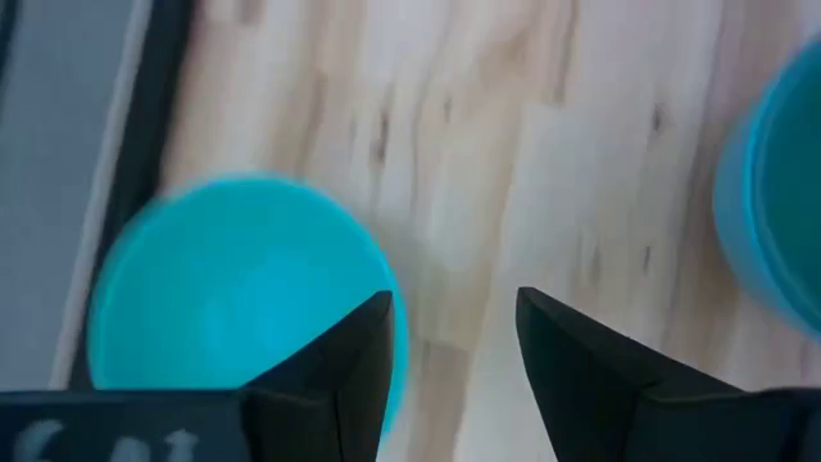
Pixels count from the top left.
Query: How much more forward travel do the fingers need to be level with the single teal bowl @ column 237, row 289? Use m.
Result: Around 0.110 m.
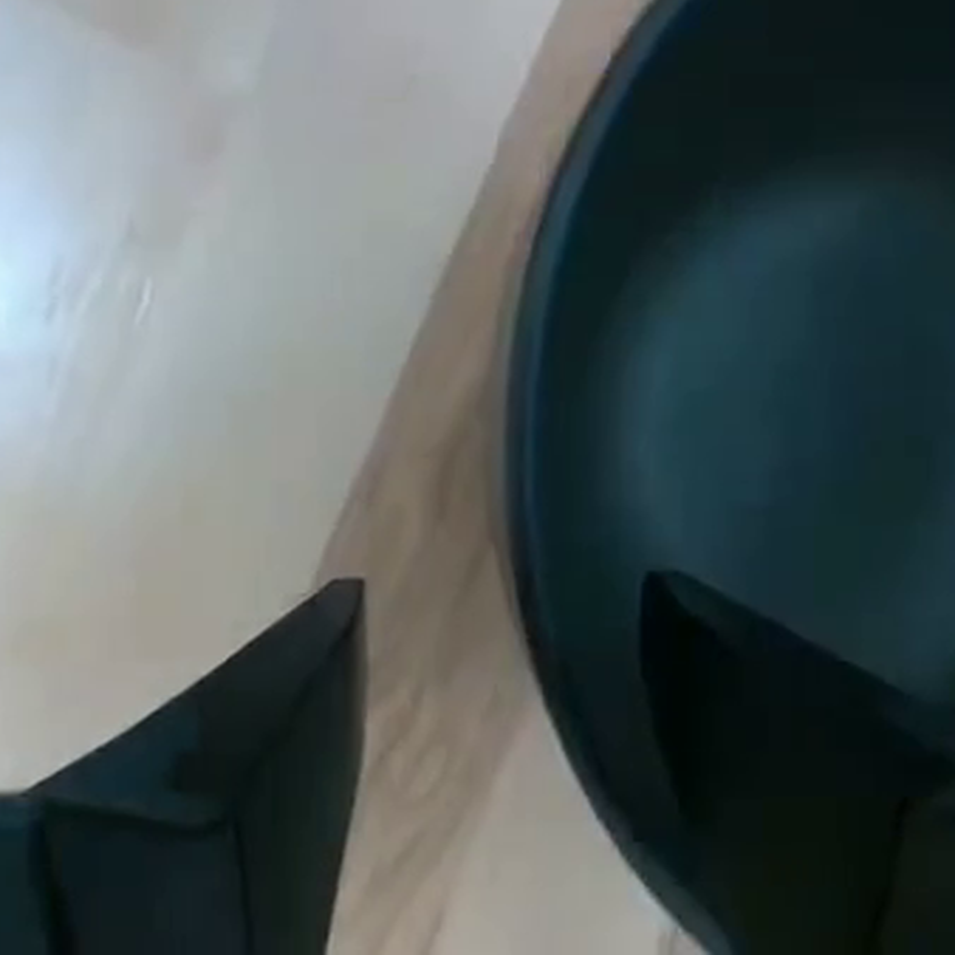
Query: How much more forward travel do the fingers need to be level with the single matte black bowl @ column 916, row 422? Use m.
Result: Around 0.049 m.
